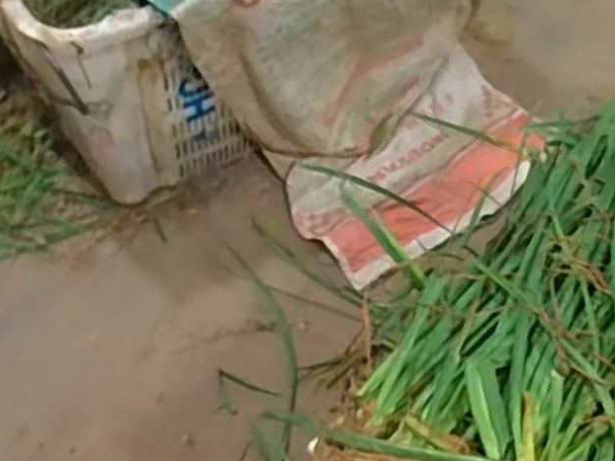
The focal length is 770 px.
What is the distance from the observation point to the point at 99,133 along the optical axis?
1129 mm

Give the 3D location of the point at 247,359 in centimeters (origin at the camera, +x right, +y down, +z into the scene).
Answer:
(-7.7, 17.6, 107.1)

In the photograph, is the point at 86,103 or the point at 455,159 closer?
the point at 86,103

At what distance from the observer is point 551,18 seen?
5.113 feet

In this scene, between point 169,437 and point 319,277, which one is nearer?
point 169,437

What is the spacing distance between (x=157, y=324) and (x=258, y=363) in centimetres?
16.5

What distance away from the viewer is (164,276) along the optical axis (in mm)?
1181

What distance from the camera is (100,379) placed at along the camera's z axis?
3.514ft

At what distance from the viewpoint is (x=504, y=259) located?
581 millimetres

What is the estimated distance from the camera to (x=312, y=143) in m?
1.221

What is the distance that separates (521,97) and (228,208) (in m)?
0.586

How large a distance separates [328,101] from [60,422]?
0.588 m

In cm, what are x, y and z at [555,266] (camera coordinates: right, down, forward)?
(18.4, 2.7, 55.4)

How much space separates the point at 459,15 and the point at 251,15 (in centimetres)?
39.6

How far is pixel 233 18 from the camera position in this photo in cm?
100.9

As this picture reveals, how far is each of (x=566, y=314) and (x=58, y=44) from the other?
0.714 m

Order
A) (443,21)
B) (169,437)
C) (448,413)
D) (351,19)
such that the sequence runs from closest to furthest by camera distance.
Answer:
(448,413), (169,437), (351,19), (443,21)

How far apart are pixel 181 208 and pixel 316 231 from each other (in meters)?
0.226

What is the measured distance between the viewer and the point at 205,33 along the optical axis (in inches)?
39.76

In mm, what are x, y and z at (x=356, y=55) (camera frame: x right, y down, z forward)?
(78, -270, 1194)

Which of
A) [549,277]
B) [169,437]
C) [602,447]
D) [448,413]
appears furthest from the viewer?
[169,437]

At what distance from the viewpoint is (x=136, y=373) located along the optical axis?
1.077m

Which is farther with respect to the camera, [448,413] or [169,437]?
[169,437]
